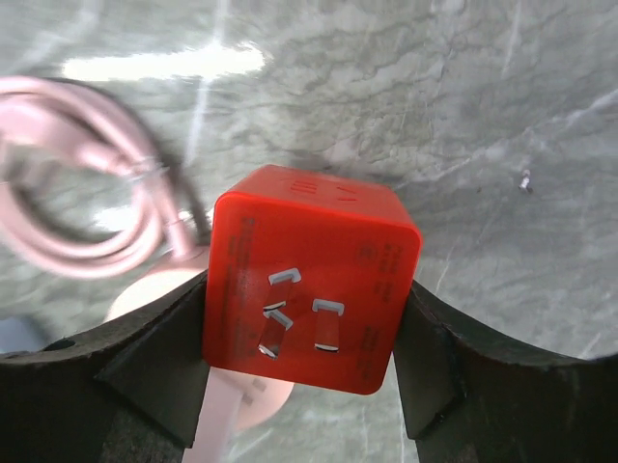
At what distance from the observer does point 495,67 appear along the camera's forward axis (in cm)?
16.2

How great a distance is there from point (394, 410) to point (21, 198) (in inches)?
9.52

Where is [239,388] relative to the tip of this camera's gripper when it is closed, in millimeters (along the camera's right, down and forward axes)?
(-34, 63, 46)

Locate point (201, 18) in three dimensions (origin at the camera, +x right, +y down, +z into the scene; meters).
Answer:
(-0.050, -0.092, 0.165)

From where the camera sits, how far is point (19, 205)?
0.195m

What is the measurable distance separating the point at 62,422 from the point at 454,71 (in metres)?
0.175

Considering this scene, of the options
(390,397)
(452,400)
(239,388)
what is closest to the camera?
(452,400)

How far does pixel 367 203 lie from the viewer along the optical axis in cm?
12.4

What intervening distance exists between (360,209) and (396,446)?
0.196 m

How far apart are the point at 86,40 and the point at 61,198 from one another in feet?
0.266

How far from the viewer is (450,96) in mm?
167

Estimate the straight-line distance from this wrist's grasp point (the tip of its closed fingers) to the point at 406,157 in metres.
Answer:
0.076

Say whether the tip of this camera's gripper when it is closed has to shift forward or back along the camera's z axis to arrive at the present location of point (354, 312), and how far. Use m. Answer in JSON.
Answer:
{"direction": "back", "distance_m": 0.037}

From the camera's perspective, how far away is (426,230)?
0.189 m

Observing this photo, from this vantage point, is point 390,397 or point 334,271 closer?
point 334,271

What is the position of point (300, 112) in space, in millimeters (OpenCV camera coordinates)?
(-7, -54, 175)

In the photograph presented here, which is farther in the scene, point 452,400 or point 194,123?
point 194,123

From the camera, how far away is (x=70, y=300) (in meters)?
0.222

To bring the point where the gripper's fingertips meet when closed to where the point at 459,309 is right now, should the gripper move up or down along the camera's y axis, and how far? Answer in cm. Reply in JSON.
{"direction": "down", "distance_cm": 2.4}

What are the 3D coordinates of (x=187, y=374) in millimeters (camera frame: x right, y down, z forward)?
(-37, 42, 111)

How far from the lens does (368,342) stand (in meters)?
0.116

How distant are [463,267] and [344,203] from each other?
4.17 inches

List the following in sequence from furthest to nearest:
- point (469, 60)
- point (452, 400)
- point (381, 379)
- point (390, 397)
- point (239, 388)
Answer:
point (390, 397), point (239, 388), point (469, 60), point (381, 379), point (452, 400)

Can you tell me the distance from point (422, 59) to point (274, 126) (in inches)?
2.82

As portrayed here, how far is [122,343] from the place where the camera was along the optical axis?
7.7 cm

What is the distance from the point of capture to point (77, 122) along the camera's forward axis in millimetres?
170

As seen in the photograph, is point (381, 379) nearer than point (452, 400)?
No
